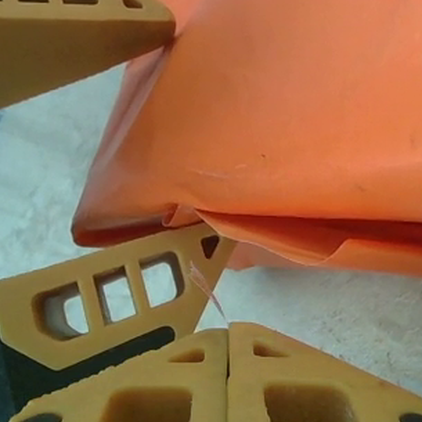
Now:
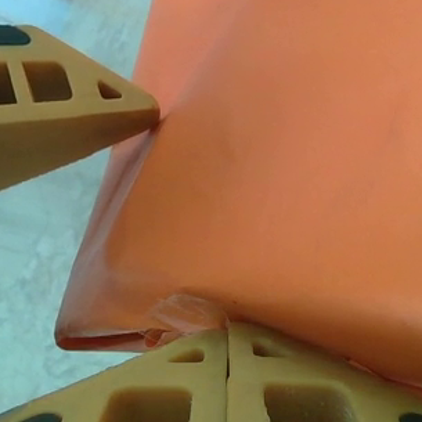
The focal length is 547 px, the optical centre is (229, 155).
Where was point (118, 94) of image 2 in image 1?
[139, 5]
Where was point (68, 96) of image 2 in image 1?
[94, 1]
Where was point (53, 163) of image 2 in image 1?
[75, 74]
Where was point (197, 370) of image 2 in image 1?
on the gripper
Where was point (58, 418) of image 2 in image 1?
on the gripper
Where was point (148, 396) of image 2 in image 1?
on the gripper
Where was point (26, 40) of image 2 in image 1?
out of view
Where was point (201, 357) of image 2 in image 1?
on the gripper
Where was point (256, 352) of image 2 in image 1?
on the gripper
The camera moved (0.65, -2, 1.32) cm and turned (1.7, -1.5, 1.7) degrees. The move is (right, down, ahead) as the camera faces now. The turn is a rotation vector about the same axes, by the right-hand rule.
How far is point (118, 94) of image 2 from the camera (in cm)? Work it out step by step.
Match in image 1: (139, 5)
Lens distortion: small
With the camera's turn undone = (139, 5) rotated by (-1.7, 1.5, -1.7) degrees = (150, 25)
Parallax in y = 25 - 94 = -69 px
Pixels from centre = 25 - 155 = -130 px
Depth = (focal length · move down - pixels from centre · move ahead) / parallax = (547 · (-2) - (-130) · 1.32) / (-69) = (-1094 - (-171.6)) / (-69) = -922.4 / (-69) = 13.4 cm
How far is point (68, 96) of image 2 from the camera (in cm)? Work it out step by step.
Match in image 1: (94, 1)
Lens distortion: small
With the camera's turn undone = (94, 1) rotated by (-1.7, 1.5, -1.7) degrees = (106, 23)
Parallax in y = 23 - 96 = -73 px
Pixels from centre = 23 - 155 = -132 px
Depth = (focal length · move down - pixels from centre · move ahead) / parallax = (547 · (-2) - (-132) · 1.32) / (-73) = (-1094 - (-174.24)) / (-73) = -919.76 / (-73) = 12.6 cm
